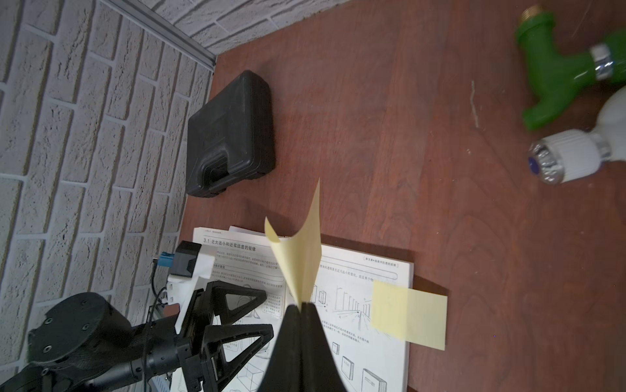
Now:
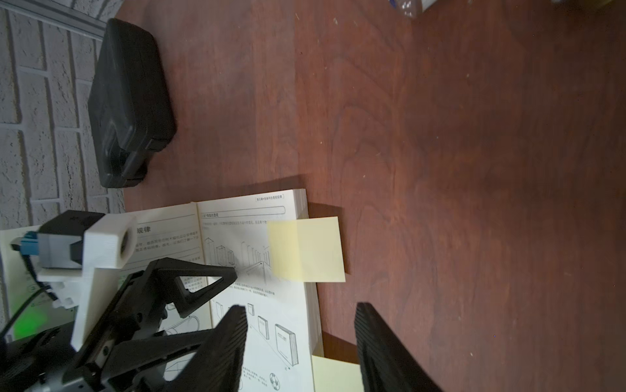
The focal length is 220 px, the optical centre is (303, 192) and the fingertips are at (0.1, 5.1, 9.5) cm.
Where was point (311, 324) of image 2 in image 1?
[404, 378]
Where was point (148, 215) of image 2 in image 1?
[256, 239]
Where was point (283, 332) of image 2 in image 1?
[372, 377]
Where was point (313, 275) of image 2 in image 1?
[416, 337]
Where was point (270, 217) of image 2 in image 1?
[378, 277]
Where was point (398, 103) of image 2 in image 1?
[518, 230]
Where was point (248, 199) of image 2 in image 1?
[355, 255]
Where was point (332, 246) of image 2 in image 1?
[438, 319]
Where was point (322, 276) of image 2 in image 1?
[424, 341]
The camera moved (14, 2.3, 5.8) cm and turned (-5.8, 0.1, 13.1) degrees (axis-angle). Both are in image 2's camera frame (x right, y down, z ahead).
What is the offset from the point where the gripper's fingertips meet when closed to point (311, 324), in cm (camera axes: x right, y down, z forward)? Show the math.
Match in image 1: (404, 378)
Lens distortion: small
With the camera's turn undone = (404, 378) rotated by (5.8, -0.1, -13.1) degrees = (431, 318)
Disparity in x = 431 - 311 = 120 px
Pixels from centre = 431 - 303 = 128 px
Depth = (focal length * move right - pixels from centre * move ahead) / disparity = (220 * 14 - 128 * 5.8) / 120 = (3080 - 742.4) / 120 = 2337.6 / 120 = 19.5 cm
Right of the camera ≈ 0.7 cm
Down from the camera ≈ 10.9 cm
Offset = (right, down, depth) - fingertips = (0.7, 10.9, 19.5) - (0.1, 5.1, 9.5) = (0.6, 5.8, 10.0) cm
Would closing now pinch that exact spot? no
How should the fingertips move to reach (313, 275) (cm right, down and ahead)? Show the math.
Match in image 1: (416, 337)
Lens distortion: small
With the camera's turn undone = (416, 337) rotated by (5.8, -0.1, -13.1) degrees = (436, 280)
Disparity in x = 436 - 313 = 123 px
Pixels from centre = 436 - 303 = 133 px
Depth = (focal length * move right - pixels from centre * move ahead) / disparity = (220 * 14 - 133 * 5.8) / 123 = (3080 - 771.4) / 123 = 2308.6 / 123 = 18.8 cm
Right of the camera ≈ 0.9 cm
Down from the camera ≈ 6.6 cm
Offset = (right, down, depth) - fingertips = (0.9, 6.6, 18.8) - (0.1, 5.1, 9.5) = (0.8, 1.5, 9.3) cm
Would closing now pinch that exact spot? no
